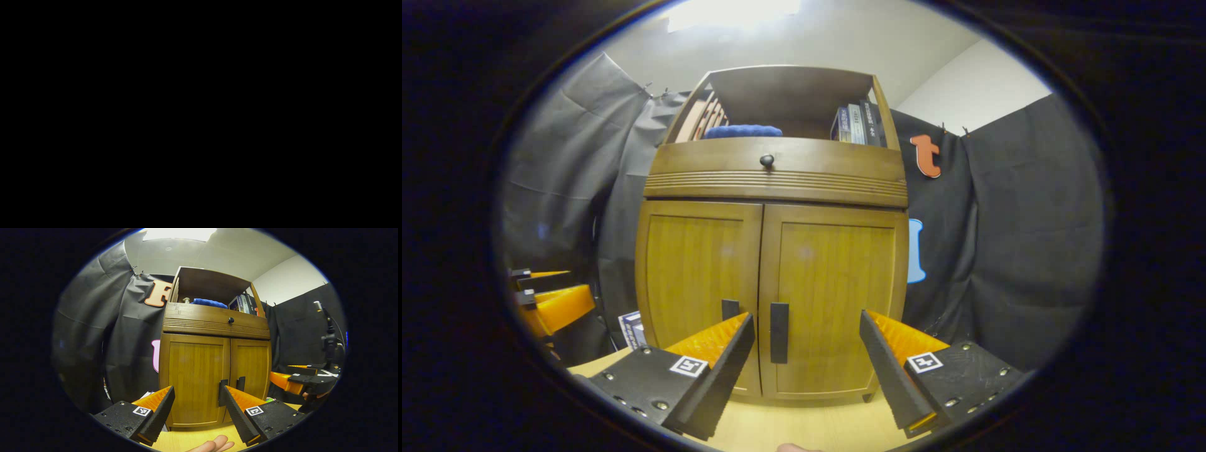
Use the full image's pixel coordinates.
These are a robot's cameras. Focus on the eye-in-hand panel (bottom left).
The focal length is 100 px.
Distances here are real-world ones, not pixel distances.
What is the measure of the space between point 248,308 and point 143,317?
0.748 m

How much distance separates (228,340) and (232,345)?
1.18 inches

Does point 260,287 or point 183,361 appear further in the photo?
point 260,287

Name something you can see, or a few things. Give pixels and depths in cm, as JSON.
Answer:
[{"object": "small wooden shoe cabinet", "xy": [214, 321], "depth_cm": 40.1}, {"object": "blue cloth", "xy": [209, 303], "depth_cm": 43.7}, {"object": "round knob", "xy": [230, 319], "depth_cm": 39.2}]

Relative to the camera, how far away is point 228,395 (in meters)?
0.113

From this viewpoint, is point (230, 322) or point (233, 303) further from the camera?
point (233, 303)

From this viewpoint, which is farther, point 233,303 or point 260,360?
point 233,303

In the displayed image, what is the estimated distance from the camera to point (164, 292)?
2.439 feet

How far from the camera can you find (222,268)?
1.340 meters

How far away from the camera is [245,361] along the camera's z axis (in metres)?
0.393

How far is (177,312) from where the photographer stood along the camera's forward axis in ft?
1.242

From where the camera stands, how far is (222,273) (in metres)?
0.539

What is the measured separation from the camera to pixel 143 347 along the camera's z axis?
0.615 meters

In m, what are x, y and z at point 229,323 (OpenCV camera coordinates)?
(0.137, -0.089, 0.413)

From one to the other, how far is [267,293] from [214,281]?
4.109 ft

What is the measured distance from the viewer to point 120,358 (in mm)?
481

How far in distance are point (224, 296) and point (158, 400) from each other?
3.019 feet

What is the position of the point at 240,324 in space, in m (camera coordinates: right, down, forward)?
(0.199, -0.091, 0.427)
